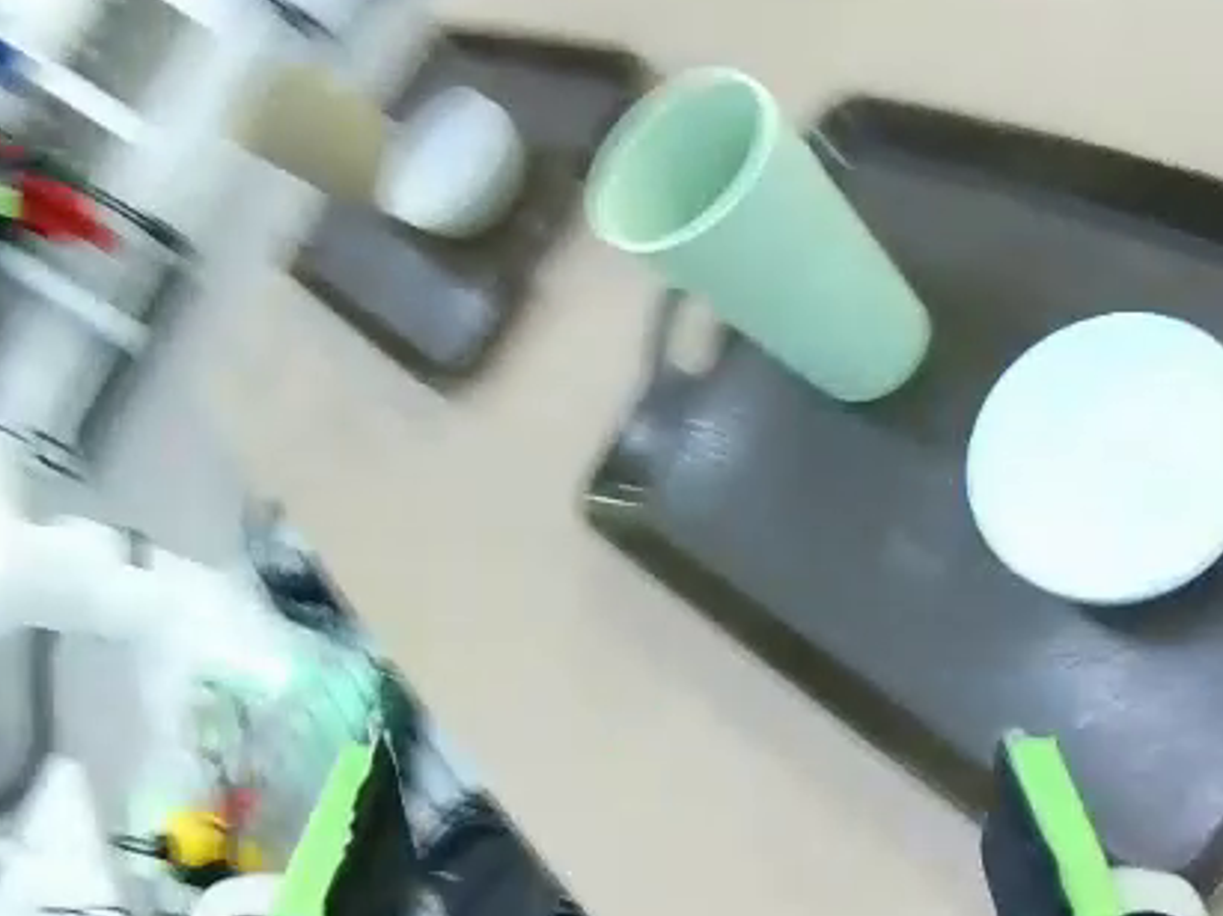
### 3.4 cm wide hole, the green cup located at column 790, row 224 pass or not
No.

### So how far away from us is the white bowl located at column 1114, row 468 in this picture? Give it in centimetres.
Approx. 38.4 cm.

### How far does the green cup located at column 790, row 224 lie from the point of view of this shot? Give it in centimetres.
Approx. 41.0 cm.

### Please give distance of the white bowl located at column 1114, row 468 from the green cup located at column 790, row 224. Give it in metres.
Approx. 0.155 m.

